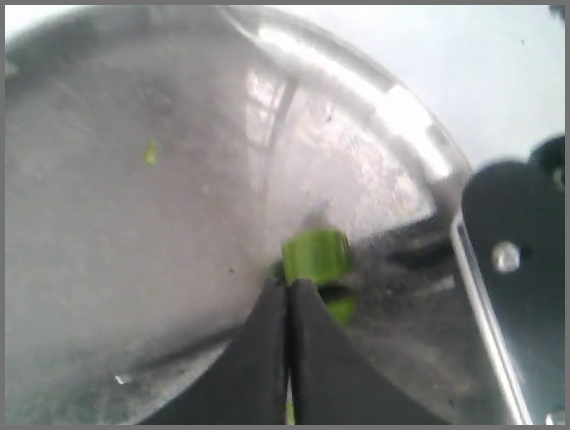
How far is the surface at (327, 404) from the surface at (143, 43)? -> 18.9 centimetres
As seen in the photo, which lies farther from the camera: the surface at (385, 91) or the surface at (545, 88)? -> The surface at (545, 88)
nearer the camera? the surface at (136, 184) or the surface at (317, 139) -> The surface at (136, 184)
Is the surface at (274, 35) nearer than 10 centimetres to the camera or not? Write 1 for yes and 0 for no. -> 0
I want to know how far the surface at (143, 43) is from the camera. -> 20.5 centimetres
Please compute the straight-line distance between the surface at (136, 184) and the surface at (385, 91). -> 15.4 centimetres
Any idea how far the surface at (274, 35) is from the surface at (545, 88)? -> 22.1 centimetres
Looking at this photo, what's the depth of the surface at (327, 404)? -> 6.3 centimetres
